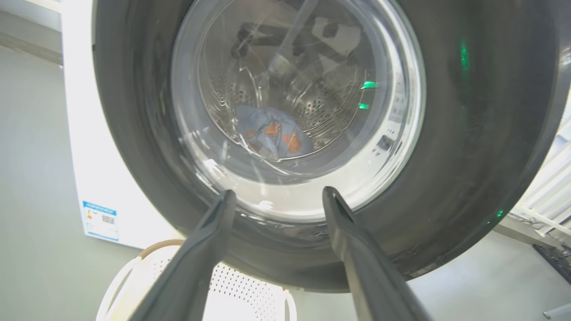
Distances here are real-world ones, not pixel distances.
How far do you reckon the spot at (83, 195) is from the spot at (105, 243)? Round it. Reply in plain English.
It comes to 0.16 m.
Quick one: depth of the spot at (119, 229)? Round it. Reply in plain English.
Estimated at 0.43 m.
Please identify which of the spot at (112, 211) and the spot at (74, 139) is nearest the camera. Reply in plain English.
The spot at (74, 139) is closer.
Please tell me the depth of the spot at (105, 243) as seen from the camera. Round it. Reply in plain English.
I'd say 0.47 m.
